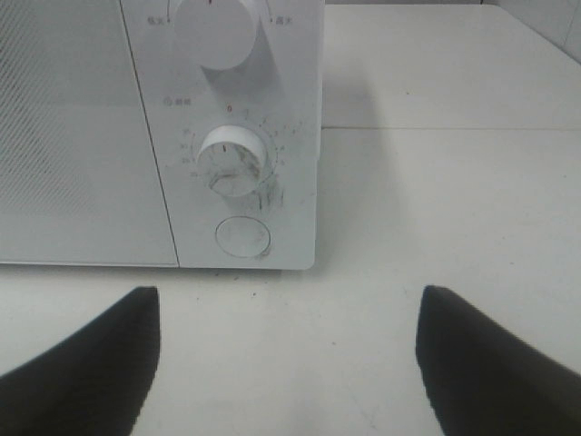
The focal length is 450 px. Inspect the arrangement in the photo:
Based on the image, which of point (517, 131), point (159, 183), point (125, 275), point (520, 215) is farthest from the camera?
point (517, 131)

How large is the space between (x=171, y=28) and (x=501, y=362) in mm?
200

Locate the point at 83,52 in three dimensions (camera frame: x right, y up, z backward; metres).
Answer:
(-0.104, 0.074, -0.228)

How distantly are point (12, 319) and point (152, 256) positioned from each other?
9.7 centimetres

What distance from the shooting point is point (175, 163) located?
26.3 cm

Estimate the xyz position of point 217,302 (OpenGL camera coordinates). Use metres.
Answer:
(-0.050, -0.070, -0.311)

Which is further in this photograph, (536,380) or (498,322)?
(498,322)

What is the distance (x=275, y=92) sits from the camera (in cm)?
23.5

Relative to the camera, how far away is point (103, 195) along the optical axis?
0.924 ft

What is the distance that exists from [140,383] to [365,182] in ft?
1.153

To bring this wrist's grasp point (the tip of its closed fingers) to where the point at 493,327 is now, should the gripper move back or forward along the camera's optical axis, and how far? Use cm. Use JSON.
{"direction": "back", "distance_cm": 2.4}

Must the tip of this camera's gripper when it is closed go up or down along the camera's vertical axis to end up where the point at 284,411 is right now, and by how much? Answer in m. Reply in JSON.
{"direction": "down", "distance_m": 0.083}

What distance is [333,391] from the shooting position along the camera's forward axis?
256mm

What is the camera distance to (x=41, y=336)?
289 millimetres

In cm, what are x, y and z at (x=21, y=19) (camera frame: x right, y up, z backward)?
(-13.0, 8.7, -22.0)

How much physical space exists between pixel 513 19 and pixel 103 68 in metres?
0.924

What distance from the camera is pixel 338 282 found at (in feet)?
1.064

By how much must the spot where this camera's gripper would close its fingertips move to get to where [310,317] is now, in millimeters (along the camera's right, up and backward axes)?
(13, -46, -178)

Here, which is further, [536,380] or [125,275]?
[125,275]

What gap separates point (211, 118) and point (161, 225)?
0.087 metres

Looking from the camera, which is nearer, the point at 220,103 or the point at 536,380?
the point at 536,380

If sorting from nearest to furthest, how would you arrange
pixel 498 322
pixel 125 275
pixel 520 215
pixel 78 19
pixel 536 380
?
1. pixel 536 380
2. pixel 78 19
3. pixel 498 322
4. pixel 125 275
5. pixel 520 215

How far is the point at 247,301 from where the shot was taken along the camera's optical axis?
31.1 cm

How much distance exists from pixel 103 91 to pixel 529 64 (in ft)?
2.206

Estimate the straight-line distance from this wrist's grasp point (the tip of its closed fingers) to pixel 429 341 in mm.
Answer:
35

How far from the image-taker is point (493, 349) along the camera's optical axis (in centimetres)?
8.6

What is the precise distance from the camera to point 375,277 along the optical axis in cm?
32.8
